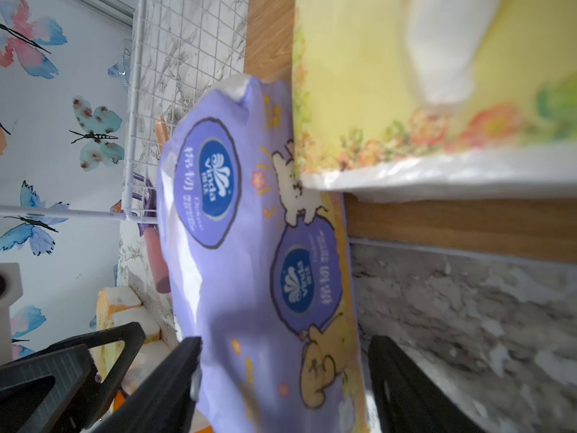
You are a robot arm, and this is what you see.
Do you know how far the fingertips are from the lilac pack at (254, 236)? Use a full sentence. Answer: Distance from the claw tips to the lilac pack at (254, 236) is estimated at 4.7 centimetres.
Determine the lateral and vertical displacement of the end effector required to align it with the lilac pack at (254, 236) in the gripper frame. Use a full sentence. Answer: To line the gripper up with the lilac pack at (254, 236) in its own frame, it should move 0.9 centimetres to the left and 4.6 centimetres up.
